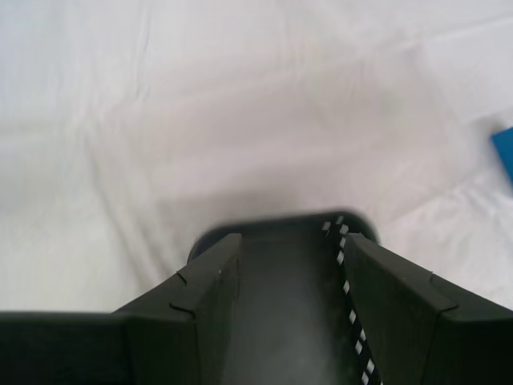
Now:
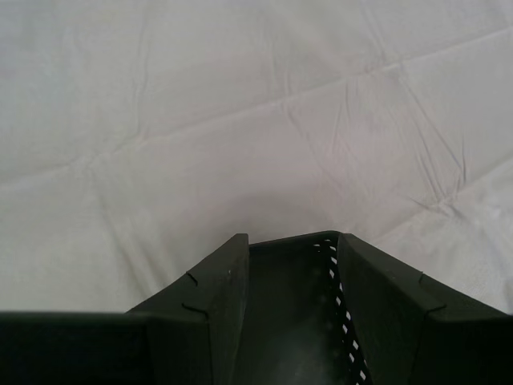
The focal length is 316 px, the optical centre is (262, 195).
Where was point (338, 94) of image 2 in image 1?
[353, 69]
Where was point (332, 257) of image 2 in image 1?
[340, 243]
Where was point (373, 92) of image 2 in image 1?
[389, 70]
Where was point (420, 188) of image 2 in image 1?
[435, 174]
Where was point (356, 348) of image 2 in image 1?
[363, 339]
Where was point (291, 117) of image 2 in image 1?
[302, 90]
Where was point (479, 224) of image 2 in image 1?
[494, 215]
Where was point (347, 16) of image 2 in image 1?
out of view
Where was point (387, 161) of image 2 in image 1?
[402, 143]
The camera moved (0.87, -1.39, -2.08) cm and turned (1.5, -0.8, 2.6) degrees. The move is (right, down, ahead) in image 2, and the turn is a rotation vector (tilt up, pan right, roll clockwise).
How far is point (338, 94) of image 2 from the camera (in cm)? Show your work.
Same point in image 1: (353, 69)
Lens distortion: small
Corrected for the turn = (353, 69) rotated by (-1.5, 0.8, -2.6) degrees = (351, 74)
Disparity in y = 74 - 94 = -20 px
Pixels from centre = 74 - 195 = -121 px
Depth = (focal length * move down - pixels from centre * move ahead) / disparity = (316 * (-1.39) - (-121) * (-2.08)) / (-20) = (-439.24 - 251.68) / (-20) = -690.92 / (-20) = 34.5 cm
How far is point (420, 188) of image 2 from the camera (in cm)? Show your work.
Same point in image 1: (435, 174)
Lens distortion: small
Corrected for the turn = (435, 174) rotated by (-1.5, 0.8, -2.6) degrees = (440, 174)
Disparity in x = 440 - 420 = 20 px
Pixels from centre = 440 - 262 = 178 px
Depth = (focal length * move right - pixels from centre * move ahead) / disparity = (316 * 0.87 - 178 * (-2.08)) / 20 = (274.92 - (-370.24)) / 20 = 645.16 / 20 = 32.3 cm
